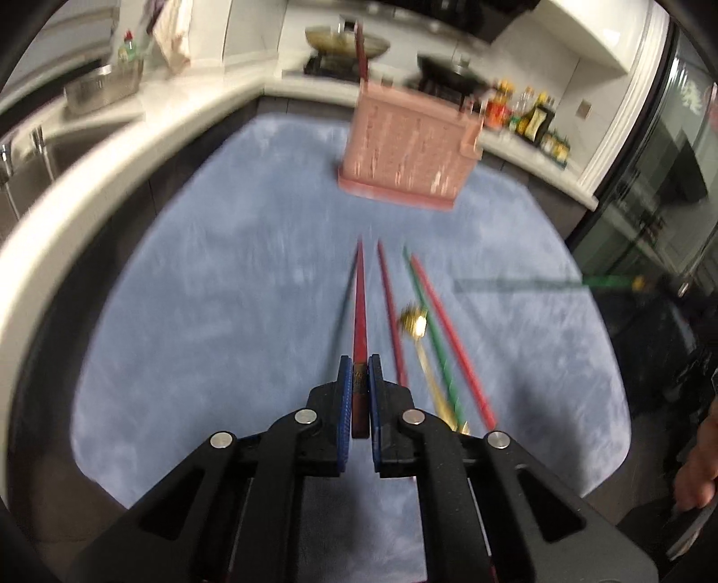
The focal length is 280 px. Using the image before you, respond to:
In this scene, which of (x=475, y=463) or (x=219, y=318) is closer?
(x=475, y=463)

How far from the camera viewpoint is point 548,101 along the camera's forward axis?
77.8 cm

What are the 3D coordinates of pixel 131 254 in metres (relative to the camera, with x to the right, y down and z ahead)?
(-0.318, -0.051, 0.285)

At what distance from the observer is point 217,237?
261 mm

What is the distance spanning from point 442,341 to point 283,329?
0.477 ft

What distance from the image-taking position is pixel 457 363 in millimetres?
240

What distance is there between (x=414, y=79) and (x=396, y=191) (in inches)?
41.72

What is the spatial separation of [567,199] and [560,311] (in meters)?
0.84

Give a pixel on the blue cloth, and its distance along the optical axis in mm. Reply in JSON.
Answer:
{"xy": [201, 315], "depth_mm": 207}

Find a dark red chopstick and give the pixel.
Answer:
[360, 309]

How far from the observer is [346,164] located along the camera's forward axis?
1.132ft

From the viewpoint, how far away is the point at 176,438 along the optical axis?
0.14 m

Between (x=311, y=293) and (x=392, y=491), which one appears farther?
(x=311, y=293)

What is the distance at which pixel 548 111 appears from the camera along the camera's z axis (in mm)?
786

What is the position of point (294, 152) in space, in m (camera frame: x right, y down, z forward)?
(-0.108, -0.228, 0.404)

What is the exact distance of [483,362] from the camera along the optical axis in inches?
9.76

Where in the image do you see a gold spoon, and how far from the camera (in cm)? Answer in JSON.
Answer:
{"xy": [415, 324], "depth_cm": 24.1}

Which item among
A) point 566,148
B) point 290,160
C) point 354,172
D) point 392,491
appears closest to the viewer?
point 392,491

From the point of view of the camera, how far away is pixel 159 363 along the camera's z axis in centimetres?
17.2

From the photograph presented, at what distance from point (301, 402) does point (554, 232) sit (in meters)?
0.61
